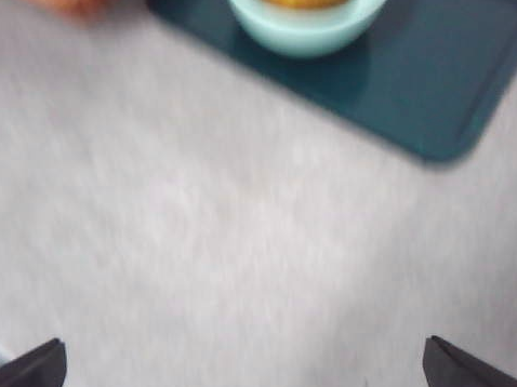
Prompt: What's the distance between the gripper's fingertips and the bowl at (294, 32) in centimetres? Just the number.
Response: 25.4

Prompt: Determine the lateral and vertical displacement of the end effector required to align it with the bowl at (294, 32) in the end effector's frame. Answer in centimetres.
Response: right by 3.2, up by 8.1

